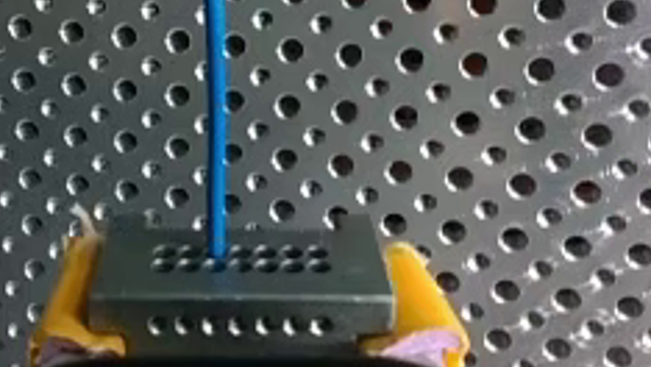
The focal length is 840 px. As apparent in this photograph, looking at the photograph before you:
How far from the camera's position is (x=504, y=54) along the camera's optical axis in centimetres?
27.6

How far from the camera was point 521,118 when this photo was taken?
0.929ft

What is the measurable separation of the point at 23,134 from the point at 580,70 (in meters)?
0.20

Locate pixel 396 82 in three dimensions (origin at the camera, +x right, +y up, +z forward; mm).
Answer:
(24, 34, 284)

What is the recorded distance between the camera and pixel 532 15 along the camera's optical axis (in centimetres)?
27.0

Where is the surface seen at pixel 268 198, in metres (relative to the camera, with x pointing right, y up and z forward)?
(-0.021, -0.006, 0.306)

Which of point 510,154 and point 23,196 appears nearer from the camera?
point 510,154

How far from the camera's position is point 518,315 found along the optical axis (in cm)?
31.0

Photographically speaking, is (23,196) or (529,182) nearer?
(529,182)

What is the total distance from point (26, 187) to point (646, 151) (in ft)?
0.73

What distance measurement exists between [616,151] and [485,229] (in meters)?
0.05

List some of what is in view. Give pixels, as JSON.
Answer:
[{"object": "dark connector", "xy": [240, 279]}, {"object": "blue cable", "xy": [215, 1]}]

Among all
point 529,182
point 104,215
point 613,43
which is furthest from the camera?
point 104,215

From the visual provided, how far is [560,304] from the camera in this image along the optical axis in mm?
308

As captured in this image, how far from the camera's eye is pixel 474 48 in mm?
277

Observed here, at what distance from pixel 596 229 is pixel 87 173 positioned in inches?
7.17

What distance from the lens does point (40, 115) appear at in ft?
1.00

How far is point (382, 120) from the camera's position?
290mm
